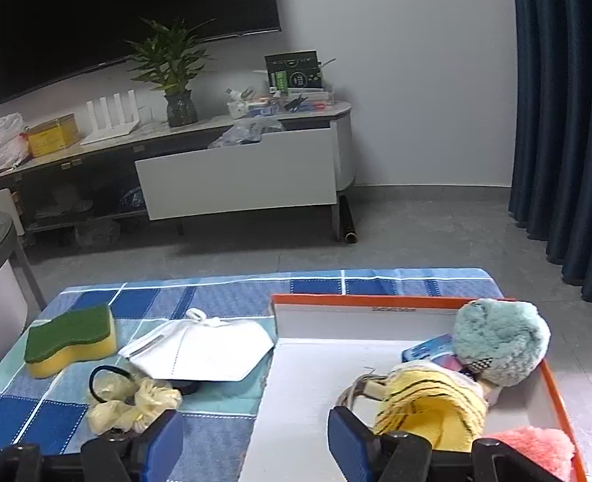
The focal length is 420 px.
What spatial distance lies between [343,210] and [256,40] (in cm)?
72.6

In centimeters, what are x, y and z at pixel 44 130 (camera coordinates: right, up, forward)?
(-99.2, 49.4, 145.1)

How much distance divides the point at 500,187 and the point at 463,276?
1383 mm

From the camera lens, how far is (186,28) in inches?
53.29

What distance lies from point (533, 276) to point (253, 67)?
1204 millimetres

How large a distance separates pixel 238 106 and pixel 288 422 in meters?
1.183

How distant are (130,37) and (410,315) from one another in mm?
1510

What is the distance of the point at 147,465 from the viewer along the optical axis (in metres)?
0.081

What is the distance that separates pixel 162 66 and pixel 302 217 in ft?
2.532

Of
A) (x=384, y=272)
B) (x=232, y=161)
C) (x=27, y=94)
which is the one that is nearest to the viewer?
(x=384, y=272)

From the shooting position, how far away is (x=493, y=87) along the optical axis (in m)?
1.458

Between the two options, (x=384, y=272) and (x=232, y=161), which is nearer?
(x=384, y=272)

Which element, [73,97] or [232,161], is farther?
[73,97]

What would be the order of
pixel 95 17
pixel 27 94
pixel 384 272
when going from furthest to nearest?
pixel 27 94 → pixel 95 17 → pixel 384 272

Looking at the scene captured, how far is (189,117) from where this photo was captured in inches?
55.24

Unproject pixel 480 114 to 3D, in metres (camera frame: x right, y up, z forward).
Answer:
(0.737, 0.528, 1.523)

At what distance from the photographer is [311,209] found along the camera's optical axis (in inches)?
66.51

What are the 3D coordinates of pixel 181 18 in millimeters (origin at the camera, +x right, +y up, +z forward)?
(-382, 827, 1340)

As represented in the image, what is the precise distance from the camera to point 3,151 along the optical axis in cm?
135.9

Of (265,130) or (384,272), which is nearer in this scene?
(384,272)

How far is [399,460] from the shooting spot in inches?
3.01

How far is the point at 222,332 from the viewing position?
34.9cm

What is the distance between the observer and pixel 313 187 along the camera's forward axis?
1251mm
